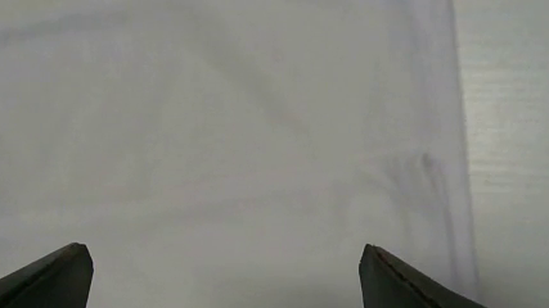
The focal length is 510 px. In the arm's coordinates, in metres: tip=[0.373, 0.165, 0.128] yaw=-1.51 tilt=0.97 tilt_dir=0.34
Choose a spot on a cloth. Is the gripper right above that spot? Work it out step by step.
Cloth: at (243, 125)
Where the gripper would land: (315, 242)
Gap right in the image: about -0.037 m
Gap up in the image: about 0.061 m
Image right, in the arm's axes = (cos(yaw), sin(yaw)) = (cos(-1.51), sin(-1.51)) = (0.061, -0.998)
Image up, in the arm's axes = (-sin(yaw), cos(yaw)) = (0.998, 0.061)
Move = gap right * image right + gap up * image up = -0.037 * (0.061, -0.998) + 0.061 * (0.998, 0.061) = (0.059, 0.041) m
Target = tip + move = (0.373, 0.165) + (0.059, 0.041) = (0.432, 0.206) m
Distance to move = sqrt(0.059^2 + 0.041^2) = 0.072 m
Lined up (within 0.02 m)? 0.072 >= 0.02, so no
